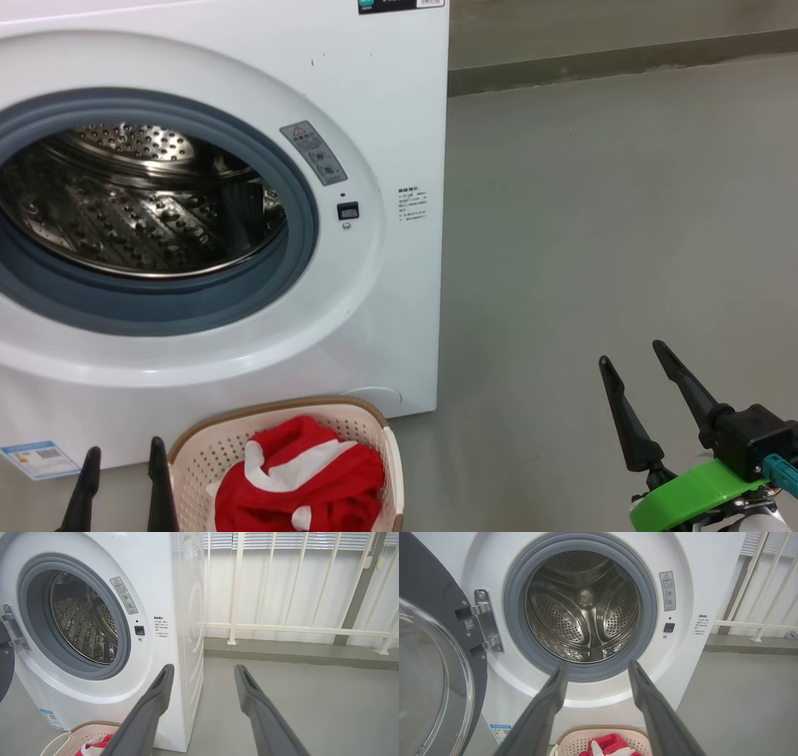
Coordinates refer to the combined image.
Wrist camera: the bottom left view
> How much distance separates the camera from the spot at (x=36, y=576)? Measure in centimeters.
36.2
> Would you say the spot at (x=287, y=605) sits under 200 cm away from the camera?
yes
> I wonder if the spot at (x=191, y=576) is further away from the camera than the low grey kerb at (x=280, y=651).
no
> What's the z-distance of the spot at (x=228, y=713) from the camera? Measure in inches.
29.2
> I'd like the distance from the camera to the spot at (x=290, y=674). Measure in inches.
39.9
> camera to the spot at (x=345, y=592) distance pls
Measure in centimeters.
111.7
